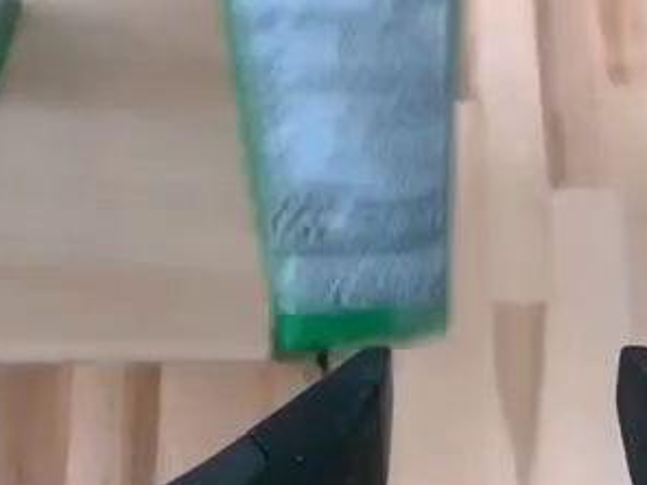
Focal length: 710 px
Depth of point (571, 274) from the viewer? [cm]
40.1 centimeters
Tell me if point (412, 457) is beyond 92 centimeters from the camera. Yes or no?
no
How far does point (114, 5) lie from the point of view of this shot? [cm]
28.5 centimeters
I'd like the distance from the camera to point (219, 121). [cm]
27.2 centimeters
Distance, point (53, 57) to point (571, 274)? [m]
0.285 meters
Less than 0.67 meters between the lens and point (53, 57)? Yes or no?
yes
